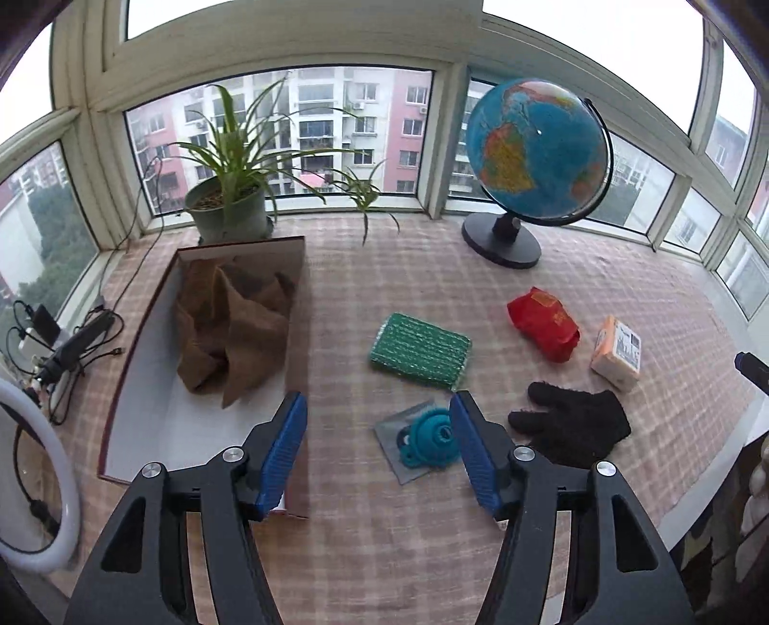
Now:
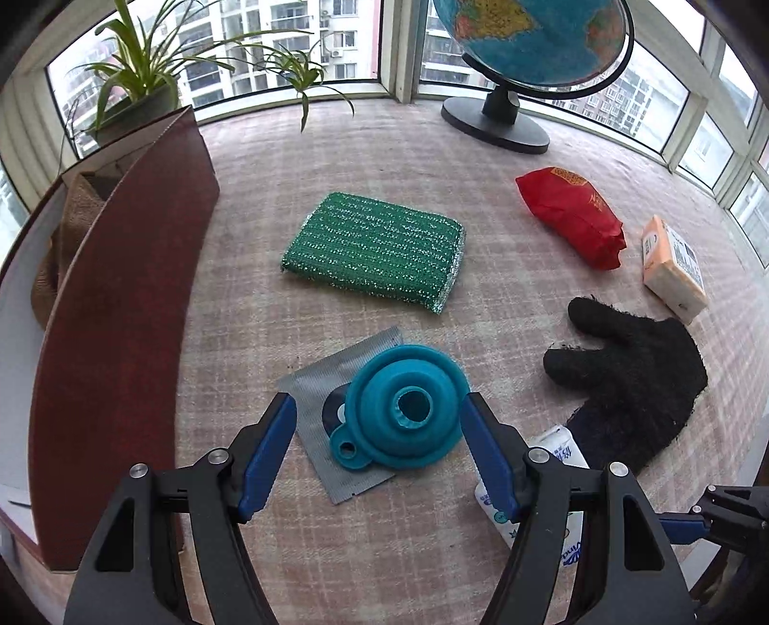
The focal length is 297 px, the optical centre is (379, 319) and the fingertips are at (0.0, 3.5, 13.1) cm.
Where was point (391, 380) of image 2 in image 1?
[435, 424]
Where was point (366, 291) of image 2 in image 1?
[416, 378]
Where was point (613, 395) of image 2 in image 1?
[553, 437]
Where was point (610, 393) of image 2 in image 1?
[550, 436]
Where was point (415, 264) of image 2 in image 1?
[443, 365]
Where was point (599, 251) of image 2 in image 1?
[555, 351]
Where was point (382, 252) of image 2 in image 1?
[425, 357]
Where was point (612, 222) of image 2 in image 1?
[567, 331]
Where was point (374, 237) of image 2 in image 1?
[421, 347]
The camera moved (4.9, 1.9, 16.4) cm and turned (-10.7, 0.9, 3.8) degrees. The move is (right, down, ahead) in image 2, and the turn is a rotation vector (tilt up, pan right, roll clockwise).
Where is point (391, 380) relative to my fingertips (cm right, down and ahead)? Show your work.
In image 1: (435, 424)
Lens distortion: too large to triangulate
Depth ≈ 13.6 cm
Right of the camera = (x - centre x) * depth / focal length = (391 - 379) * 13.6 / 297 = 0.5 cm
Down from the camera = (y - centre y) * depth / focal length = (380 - 319) * 13.6 / 297 = 2.8 cm
From the fingertips = (right, down, depth) - fingertips = (0.5, 2.8, 13.6) - (0.0, 3.5, 13.1) = (0.5, -0.7, 0.5) cm
Between the fingers? maybe
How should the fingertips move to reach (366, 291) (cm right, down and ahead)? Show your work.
In image 1: (416, 378)
Lens distortion: small
With the camera's turn undone = (416, 378) rotated by (10.7, -0.9, -3.8) degrees = (413, 319)
Shift in x = 413 - 366 = 47 px
Pixels from centre = 413 - 379 = 34 px
Depth = (focal length * move right - pixels from centre * move ahead) / shift = (297 * 4.9 - 34 * 16.4) / 47 = (1455.3 - 557.6) / 47 = 897.7 / 47 = 19.1 cm
Right of the camera = (x - centre x) * depth / focal length = (366 - 379) * 19.1 / 297 = -0.8 cm
Down from the camera = (y - centre y) * depth / focal length = (291 - 319) * 19.1 / 297 = -1.8 cm
From the fingertips = (right, down, depth) - fingertips = (-0.8, -1.8, 19.1) - (0.0, 3.5, 13.1) = (-0.8, -5.3, 6.0) cm
Between the fingers? no
